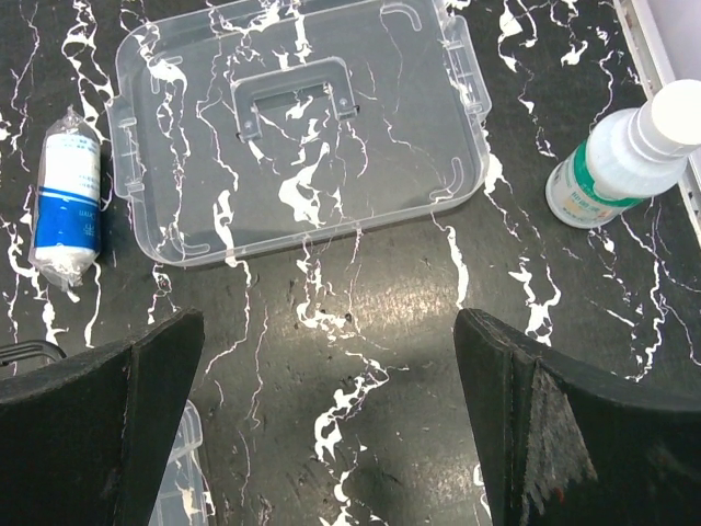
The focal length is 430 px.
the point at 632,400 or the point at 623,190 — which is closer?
the point at 632,400

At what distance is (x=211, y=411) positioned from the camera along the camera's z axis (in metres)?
0.263

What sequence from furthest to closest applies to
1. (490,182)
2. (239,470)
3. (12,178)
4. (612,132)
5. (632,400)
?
(12,178), (490,182), (239,470), (612,132), (632,400)

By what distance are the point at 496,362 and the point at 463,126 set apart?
21.2 centimetres

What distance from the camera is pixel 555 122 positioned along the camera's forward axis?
11.07 inches

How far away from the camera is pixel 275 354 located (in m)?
0.266

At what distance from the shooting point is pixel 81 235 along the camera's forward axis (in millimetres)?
265

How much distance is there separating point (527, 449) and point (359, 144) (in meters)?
0.232

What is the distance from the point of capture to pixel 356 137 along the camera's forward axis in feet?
0.947

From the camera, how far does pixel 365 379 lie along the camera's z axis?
0.260 metres

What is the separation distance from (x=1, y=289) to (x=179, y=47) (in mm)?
208

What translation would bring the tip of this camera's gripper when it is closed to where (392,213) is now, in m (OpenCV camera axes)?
(0.032, -0.048, 0.104)

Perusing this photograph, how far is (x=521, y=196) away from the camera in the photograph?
0.897 feet

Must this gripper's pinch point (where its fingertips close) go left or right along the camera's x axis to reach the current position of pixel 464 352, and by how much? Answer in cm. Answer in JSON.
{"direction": "right", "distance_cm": 4.5}

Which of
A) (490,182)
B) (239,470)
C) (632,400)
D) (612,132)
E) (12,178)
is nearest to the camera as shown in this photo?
(632,400)

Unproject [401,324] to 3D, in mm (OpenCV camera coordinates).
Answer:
(31, 35, 264)

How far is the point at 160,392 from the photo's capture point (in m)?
0.113

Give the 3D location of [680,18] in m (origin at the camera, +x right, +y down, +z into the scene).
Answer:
(0.231, -0.174, 0.299)

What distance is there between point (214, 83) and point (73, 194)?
12.0 centimetres

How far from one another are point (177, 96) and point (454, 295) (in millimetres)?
235

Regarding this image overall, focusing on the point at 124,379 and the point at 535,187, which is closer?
the point at 124,379

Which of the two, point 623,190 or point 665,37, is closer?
point 623,190

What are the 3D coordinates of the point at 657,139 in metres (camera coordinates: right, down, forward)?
(0.128, -0.053, 0.178)

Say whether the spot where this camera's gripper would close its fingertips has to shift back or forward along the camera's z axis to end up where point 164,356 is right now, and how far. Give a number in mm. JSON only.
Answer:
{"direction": "back", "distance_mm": 33}

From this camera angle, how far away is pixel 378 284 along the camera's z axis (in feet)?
0.885

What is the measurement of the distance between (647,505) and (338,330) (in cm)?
21.1

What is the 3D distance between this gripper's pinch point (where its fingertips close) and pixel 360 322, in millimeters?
119
